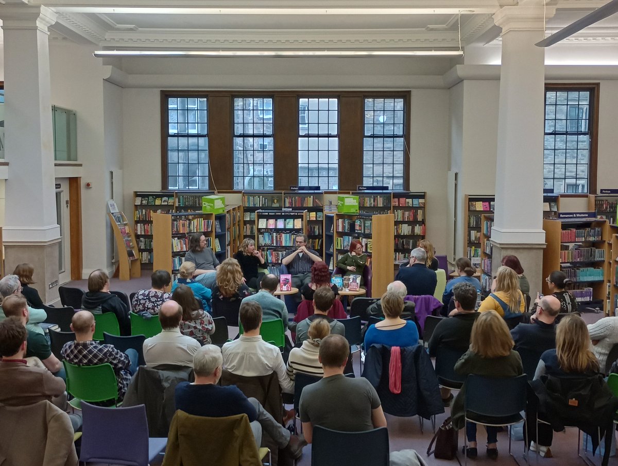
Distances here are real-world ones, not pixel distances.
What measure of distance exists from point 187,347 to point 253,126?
11.1 m

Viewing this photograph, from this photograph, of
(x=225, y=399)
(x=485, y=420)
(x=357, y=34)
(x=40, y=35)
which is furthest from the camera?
(x=357, y=34)

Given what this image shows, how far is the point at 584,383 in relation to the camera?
13.7ft

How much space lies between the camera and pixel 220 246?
12008 millimetres

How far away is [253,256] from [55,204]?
388 centimetres

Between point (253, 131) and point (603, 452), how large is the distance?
1169 centimetres

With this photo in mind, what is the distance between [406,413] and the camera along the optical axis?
15.9 ft

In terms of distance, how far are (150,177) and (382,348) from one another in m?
11.2

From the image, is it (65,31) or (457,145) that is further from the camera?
(457,145)

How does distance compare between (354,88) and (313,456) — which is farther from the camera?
(354,88)

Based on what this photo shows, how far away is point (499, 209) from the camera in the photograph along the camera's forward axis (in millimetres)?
9648

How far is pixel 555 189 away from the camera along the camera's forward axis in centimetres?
1448

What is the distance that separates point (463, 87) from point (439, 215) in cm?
307

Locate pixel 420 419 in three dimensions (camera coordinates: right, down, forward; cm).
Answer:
(94, 157, 528)

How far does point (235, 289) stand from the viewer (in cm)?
682

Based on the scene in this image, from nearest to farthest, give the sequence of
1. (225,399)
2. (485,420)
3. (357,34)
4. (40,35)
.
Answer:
1. (225,399)
2. (485,420)
3. (40,35)
4. (357,34)

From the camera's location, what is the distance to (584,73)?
13594mm

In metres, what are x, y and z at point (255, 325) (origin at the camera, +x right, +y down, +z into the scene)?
(-0.38, 0.64, 4.37)

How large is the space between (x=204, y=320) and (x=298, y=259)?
4.27 metres

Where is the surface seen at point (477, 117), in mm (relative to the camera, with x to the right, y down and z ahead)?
(3603, -2459, 13375)

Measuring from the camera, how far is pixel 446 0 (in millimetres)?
9070

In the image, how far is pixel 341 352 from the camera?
3.57 meters

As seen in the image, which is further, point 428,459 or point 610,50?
point 610,50
